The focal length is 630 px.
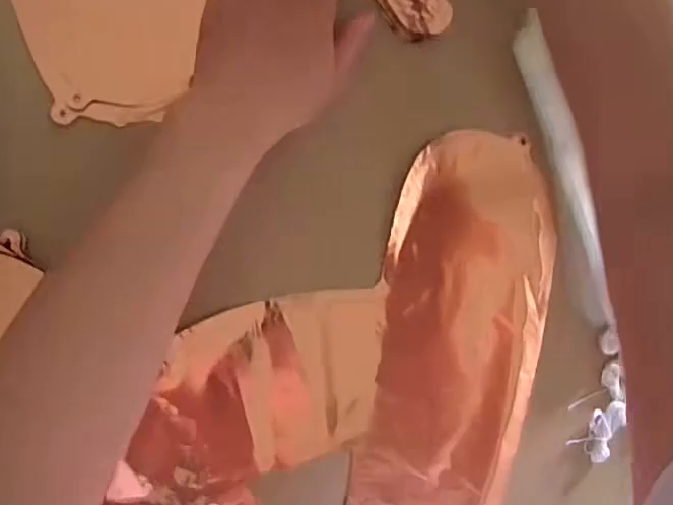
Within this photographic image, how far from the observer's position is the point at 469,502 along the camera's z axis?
383 mm

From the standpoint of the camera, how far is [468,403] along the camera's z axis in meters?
0.38

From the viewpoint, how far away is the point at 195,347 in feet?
1.12

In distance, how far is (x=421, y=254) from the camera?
0.38m

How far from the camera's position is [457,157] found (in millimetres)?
381

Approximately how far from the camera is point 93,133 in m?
0.33

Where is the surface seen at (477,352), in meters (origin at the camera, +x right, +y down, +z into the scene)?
(0.089, 0.065, 0.386)

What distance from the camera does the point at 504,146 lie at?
1.289 ft

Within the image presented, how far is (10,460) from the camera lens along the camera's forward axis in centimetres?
24.6

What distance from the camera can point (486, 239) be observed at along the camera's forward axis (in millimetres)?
386

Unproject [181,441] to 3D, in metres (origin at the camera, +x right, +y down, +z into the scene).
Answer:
(-0.083, 0.109, 0.336)

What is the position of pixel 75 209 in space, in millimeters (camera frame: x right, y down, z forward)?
(-141, -20, 318)
